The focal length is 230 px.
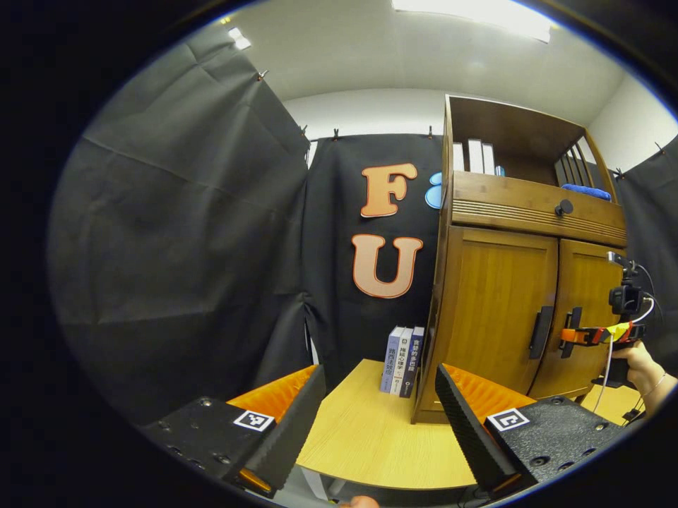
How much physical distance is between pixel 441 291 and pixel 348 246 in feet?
2.23

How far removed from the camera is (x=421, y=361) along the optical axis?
0.66m

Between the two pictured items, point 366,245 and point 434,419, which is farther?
point 366,245

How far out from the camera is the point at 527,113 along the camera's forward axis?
443 mm

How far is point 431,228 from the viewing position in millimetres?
956

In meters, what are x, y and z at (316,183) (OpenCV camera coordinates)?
(-0.135, -0.429, 1.162)

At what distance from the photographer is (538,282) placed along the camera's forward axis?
360 millimetres

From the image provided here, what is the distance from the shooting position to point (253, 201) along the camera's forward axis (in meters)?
0.77

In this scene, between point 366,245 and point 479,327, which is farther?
point 366,245

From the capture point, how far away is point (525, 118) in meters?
0.47

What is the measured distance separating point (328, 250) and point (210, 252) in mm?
632

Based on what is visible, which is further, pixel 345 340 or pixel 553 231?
pixel 345 340

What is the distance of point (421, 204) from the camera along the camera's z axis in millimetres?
979

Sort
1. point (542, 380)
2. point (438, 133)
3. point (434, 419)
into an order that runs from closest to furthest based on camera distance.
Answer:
point (542, 380), point (434, 419), point (438, 133)

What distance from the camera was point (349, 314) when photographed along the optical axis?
1.11m

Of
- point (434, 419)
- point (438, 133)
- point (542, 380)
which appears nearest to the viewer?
point (542, 380)

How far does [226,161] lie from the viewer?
0.59 m

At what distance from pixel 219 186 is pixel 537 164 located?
1277 mm

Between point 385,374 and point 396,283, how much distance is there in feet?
1.57

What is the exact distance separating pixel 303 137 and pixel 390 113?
105.3 cm

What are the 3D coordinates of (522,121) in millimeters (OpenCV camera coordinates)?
(653, -594, 492)

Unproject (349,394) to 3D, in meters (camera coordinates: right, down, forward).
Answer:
(0.009, 0.559, 0.658)

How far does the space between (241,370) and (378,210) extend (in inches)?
38.78
